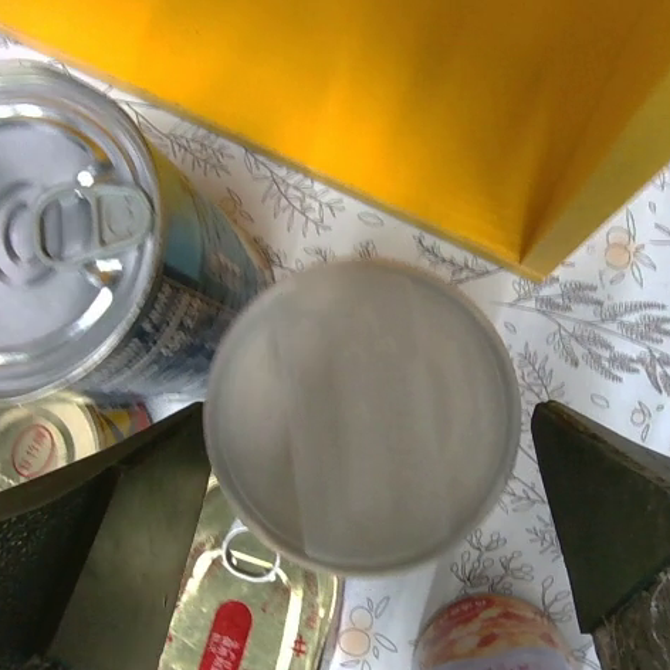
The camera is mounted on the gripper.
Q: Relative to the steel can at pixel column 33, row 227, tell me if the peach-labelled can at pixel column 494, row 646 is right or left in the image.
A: right
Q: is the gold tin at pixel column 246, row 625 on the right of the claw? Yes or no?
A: no
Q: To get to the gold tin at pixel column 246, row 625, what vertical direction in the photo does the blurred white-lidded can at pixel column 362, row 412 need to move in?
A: down
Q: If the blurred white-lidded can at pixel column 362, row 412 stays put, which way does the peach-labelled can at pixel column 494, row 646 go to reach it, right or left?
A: left
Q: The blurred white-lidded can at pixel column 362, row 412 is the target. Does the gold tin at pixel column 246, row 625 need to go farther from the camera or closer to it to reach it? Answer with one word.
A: closer
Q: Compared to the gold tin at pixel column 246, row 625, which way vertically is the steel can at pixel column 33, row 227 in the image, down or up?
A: up
